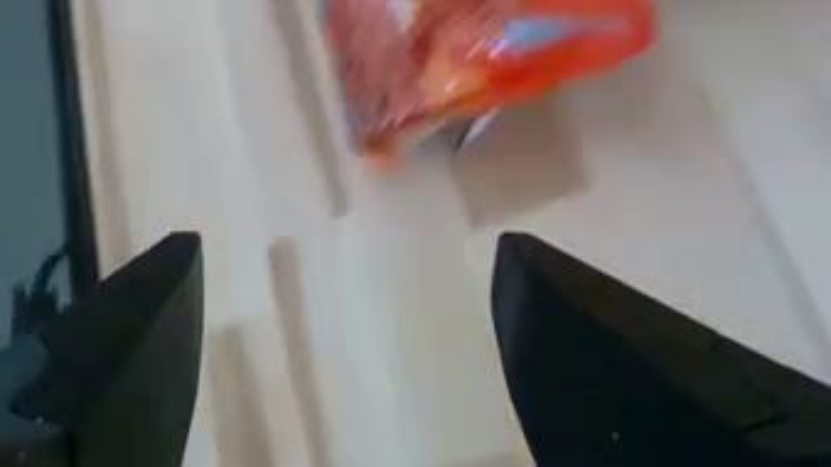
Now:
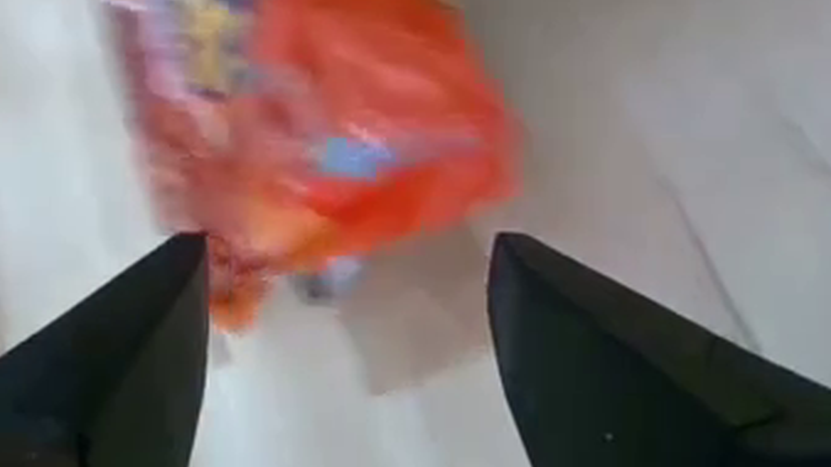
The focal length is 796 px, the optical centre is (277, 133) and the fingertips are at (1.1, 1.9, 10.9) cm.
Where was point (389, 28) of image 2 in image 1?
out of view
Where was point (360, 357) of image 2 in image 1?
[466, 198]
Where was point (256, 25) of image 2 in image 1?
out of view
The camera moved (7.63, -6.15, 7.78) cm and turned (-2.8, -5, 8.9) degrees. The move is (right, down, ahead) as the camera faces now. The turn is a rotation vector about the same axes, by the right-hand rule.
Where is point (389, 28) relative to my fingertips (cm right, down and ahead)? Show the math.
In image 1: out of view, so can't triangulate
Depth by eye ≈ 14.7 cm
Right of the camera = (x - centre x) · depth / focal length = (389 - 277) · 14.7 / 796 = 2.1 cm
Down from the camera = (y - centre y) · depth / focal length = (28 - 133) · 14.7 / 796 = -1.9 cm
Offset = (right, down, depth) - fingertips = (2.1, -1.9, 14.7) - (1.1, 1.9, 10.9) = (1.0, -3.8, 3.8) cm
Between the fingers? no
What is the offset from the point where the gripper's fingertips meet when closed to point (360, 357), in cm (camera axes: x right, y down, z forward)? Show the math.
In image 1: (466, 198)
Lens distortion: small
Without the rotation = (466, 198) rotated by (2.8, 5, -8.9) degrees = (545, 124)
Disparity in y = 124 - 357 = -233 px
Pixels from centre = 124 - 133 = -9 px
Depth = (focal length · move down - pixels from centre · move ahead) / disparity = (796 · (-6.15) - (-9) · 7.78) / (-233) = (-4895.4 - (-70.02)) / (-233) = -4825.38 / (-233) = 20.7 cm
Right of the camera = (x - centre x) · depth / focal length = (360 - 277) · 20.7 / 796 = 2.2 cm
Down from the camera = (y - centre y) · depth / focal length = (357 - 133) · 20.7 / 796 = 5.8 cm
Offset = (right, down, depth) - fingertips = (2.2, 5.8, 20.7) - (1.1, 1.9, 10.9) = (1.1, 3.9, 9.8) cm
Between the fingers? no
